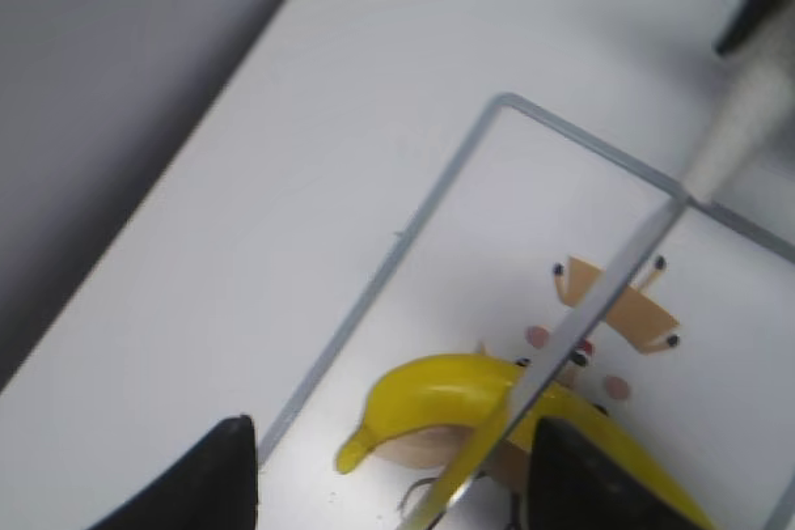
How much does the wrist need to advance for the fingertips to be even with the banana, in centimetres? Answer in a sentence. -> Ignoring sideways offset, the banana is ahead of the fingertips along the approach axis by 16.6cm.
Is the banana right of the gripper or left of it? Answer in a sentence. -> With respect to the fingers, the banana is located on the right.
